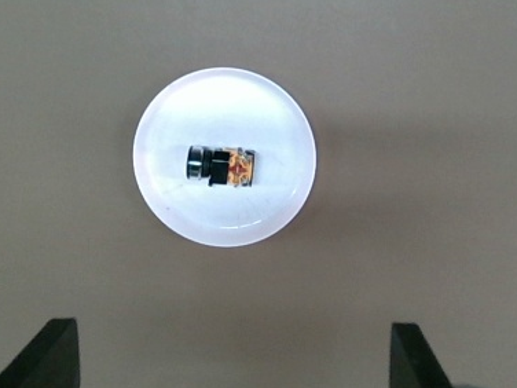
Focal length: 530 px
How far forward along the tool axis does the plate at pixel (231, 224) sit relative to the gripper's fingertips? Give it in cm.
~39.6cm.
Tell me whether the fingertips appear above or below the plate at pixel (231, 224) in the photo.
Below.
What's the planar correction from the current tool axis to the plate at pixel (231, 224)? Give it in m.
0.031m to the left, 0.074m down.
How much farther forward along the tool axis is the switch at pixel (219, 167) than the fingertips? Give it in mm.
~366mm.
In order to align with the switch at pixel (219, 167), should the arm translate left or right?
Left.
